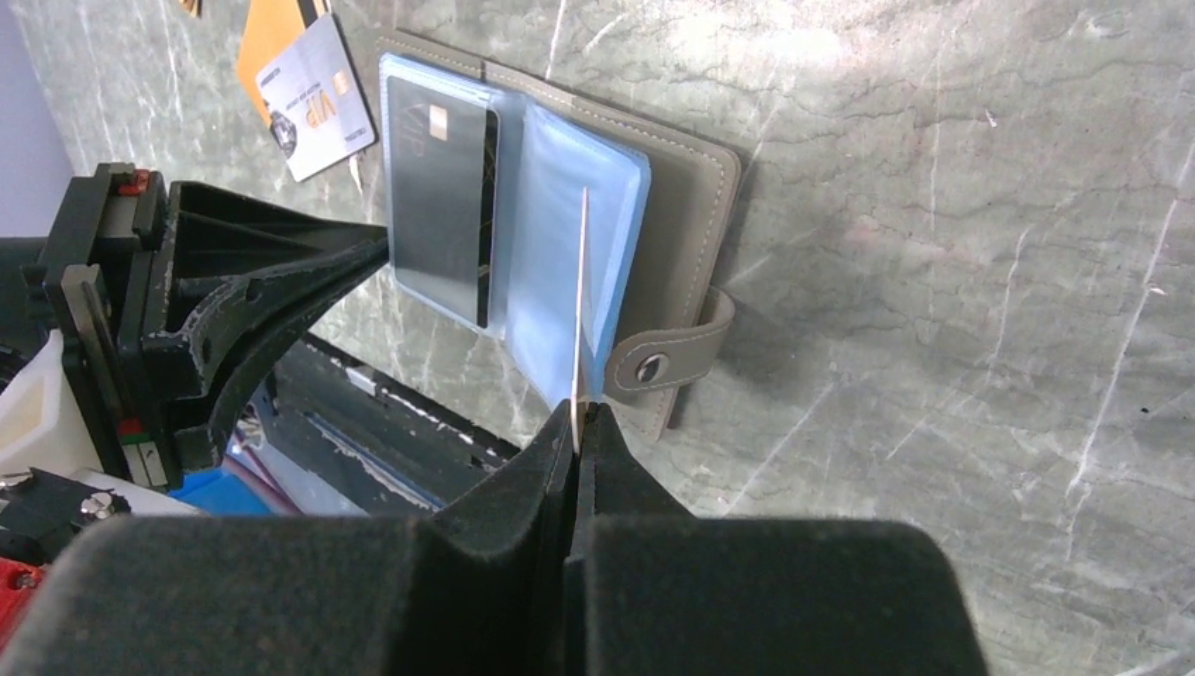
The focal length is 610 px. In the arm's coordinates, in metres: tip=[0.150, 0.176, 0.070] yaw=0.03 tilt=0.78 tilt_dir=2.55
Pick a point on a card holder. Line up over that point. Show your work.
Card holder: pixel (674, 313)
Spot straight below the gripper: (653, 368)
Offset right in the image ≈ -0.015 m (measured parallel to the ground, though from here the point appears right of the landing spot)
Offset up in the image ≈ 0.001 m
Image right, in the arm's axes = (cos(yaw), sin(yaw)) = (cos(0.03), sin(0.03)) = (1.000, 0.030)
Image up, in the arm's axes = (-sin(yaw), cos(yaw)) = (-0.030, 1.000)
Move = offset right × image right + offset up × image up = -0.015 × (1.000, 0.030) + 0.001 × (-0.030, 1.000) = (-0.015, 0.001) m
Goal = tip + move = (0.150, 0.176) + (-0.015, 0.001) = (0.135, 0.177) m
Length of the move = √((-0.015)² + 0.001²) = 0.015 m
Lined up to begin with (within 0.02 m)? 0.015 < 0.02, so yes
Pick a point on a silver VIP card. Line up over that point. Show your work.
Silver VIP card: pixel (322, 127)
Spot straight below the gripper: (653, 368)
Offset right in the image ≈ -0.210 m
Offset up in the image ≈ 0.046 m
Image right, in the arm's axes = (cos(yaw), sin(yaw)) = (cos(0.03), sin(0.03)) = (1.000, 0.030)
Image up, in the arm's axes = (-sin(yaw), cos(yaw)) = (-0.030, 1.000)
Move = offset right × image right + offset up × image up = -0.210 × (1.000, 0.030) + 0.046 × (-0.030, 1.000) = (-0.211, 0.040) m
Goal = tip + move = (0.150, 0.176) + (-0.211, 0.040) = (-0.061, 0.216) m
Length of the move = √((-0.211)² + 0.040²) = 0.215 m
Lined up to begin with (within 0.02 m)? 0.215 ≥ 0.02, so no
